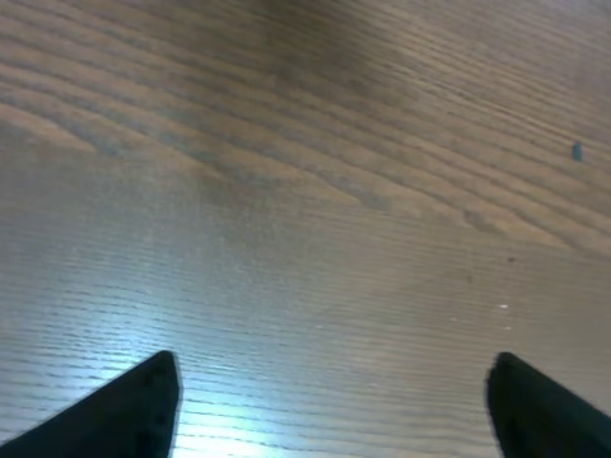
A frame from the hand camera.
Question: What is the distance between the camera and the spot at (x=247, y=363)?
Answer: Roughly 26.2 cm

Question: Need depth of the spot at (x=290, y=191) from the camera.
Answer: Roughly 26.3 cm

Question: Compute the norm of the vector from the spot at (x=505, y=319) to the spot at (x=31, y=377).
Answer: Roughly 31.2 cm

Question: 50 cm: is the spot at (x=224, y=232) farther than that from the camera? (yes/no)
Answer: No

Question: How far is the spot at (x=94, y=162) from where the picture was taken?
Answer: Roughly 23.8 cm

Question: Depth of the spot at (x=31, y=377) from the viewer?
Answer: Roughly 23.5 cm

